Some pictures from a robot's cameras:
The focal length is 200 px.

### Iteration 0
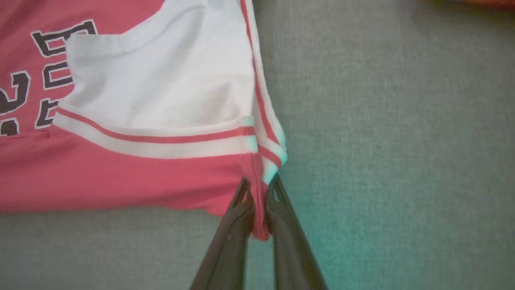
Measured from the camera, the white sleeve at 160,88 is one hundred twenty-four millimetres away.

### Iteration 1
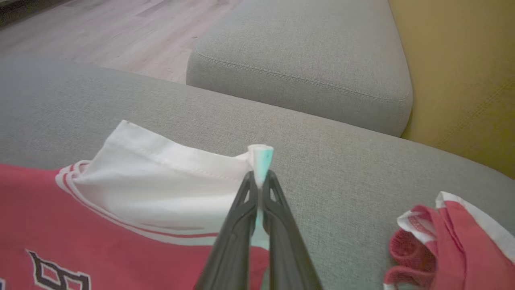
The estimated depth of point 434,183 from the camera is two hundred fifty millimetres.
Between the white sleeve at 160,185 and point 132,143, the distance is thirty millimetres.

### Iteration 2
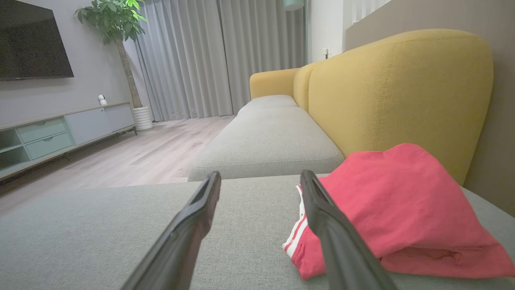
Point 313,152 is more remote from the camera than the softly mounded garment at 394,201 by four hundred fifty-eight millimetres.
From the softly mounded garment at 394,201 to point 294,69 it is two thousand eight hundred thirty-one millimetres.
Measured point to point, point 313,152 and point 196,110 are three thousand seven hundred twenty-two millimetres apart.

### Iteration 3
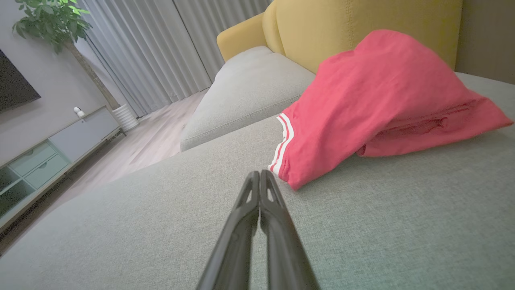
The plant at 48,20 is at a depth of two thousand three hundred twenty-five millimetres.
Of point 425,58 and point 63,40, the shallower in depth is point 425,58.
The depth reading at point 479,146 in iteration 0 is one hundred four millimetres.
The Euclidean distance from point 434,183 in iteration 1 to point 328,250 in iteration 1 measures one hundred eighty-three millimetres.
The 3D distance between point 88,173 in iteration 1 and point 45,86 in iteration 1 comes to three hundred fifty-two millimetres.
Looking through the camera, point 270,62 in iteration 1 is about four hundred fifty-two millimetres away.
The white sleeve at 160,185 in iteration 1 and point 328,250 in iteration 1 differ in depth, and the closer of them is the white sleeve at 160,185 in iteration 1.
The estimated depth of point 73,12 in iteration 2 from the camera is two thousand three hundred ninety-eight millimetres.
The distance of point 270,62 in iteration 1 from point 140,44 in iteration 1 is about one thousand one hundred eighteen millimetres.
